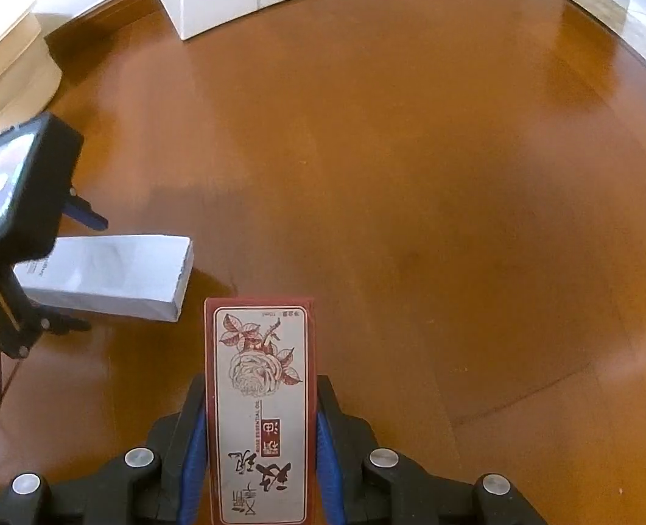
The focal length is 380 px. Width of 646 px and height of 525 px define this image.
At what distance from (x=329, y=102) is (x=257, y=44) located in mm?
177

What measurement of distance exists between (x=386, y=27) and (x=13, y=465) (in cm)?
64.5

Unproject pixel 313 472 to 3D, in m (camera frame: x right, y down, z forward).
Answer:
(-0.001, 0.057, 0.092)

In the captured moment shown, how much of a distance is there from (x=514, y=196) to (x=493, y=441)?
0.611ft

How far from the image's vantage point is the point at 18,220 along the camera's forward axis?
11.6 cm

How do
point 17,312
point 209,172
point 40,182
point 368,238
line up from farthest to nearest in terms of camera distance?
point 209,172, point 368,238, point 17,312, point 40,182

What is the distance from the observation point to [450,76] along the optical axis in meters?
0.357

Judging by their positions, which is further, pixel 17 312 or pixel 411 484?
pixel 17 312

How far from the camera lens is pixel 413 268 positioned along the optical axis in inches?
10.20

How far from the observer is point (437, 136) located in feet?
1.037

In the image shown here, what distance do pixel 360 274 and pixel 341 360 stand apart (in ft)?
0.202

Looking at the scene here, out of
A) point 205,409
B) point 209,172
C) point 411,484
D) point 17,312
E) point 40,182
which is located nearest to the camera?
point 411,484

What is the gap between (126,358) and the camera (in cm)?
25.2

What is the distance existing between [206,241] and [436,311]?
0.601 feet

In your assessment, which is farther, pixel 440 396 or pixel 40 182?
pixel 440 396

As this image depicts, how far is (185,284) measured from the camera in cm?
24.0

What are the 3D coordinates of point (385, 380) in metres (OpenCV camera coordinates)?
(0.040, 0.073, 0.226)

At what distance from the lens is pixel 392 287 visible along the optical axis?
0.254 metres

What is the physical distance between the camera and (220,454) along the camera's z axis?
0.292ft

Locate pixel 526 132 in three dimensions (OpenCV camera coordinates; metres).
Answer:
(0.199, -0.126, 0.309)

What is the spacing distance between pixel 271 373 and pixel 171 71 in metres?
0.493

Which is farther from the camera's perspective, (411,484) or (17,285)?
(17,285)

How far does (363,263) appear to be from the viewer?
266 mm
